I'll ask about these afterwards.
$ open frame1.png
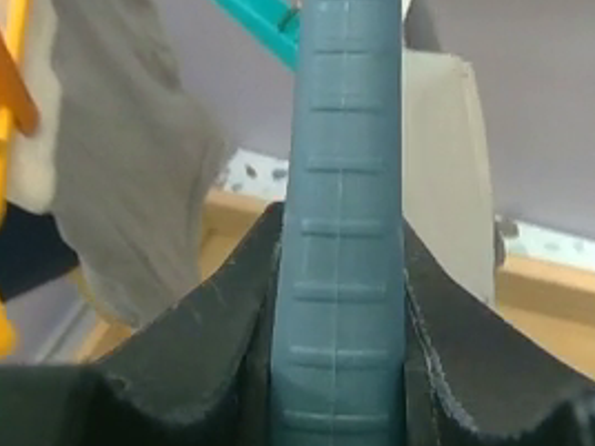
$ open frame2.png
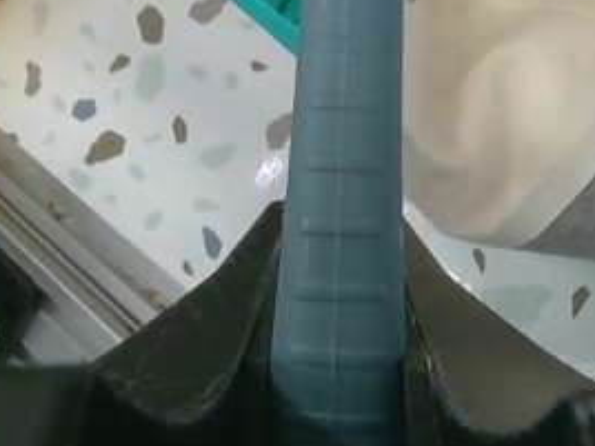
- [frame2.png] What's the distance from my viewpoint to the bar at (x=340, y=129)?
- roughly 82 millimeters
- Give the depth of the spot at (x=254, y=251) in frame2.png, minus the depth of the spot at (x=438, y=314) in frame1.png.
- 22 millimeters
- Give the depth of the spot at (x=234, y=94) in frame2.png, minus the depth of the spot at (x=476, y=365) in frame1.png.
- 335 millimeters
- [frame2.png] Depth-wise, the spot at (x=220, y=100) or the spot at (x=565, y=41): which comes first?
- the spot at (x=565, y=41)
